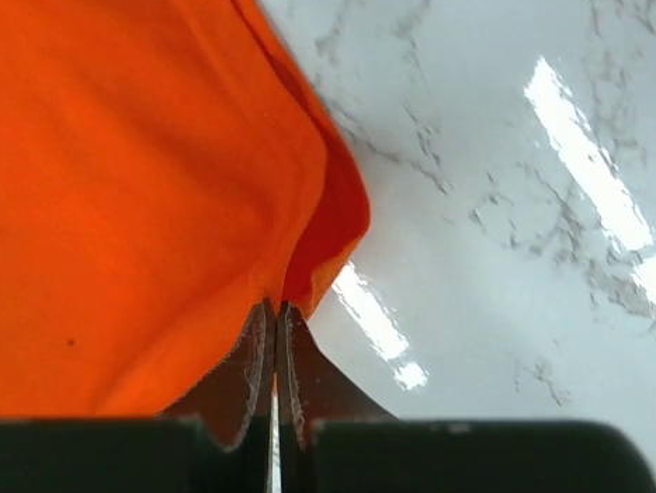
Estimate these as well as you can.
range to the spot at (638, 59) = 16.8 centimetres
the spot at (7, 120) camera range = 22.4 centimetres
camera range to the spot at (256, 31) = 18.8 centimetres
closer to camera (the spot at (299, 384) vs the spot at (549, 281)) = The spot at (299, 384)
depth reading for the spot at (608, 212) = 18.4 centimetres
